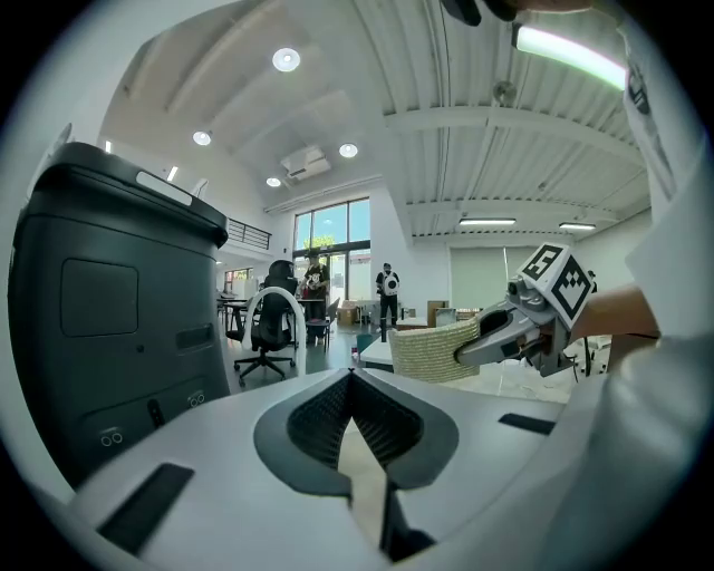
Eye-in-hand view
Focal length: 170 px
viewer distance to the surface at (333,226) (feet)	18
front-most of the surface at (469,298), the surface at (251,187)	surface at (469,298)
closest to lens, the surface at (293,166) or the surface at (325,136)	surface at (325,136)
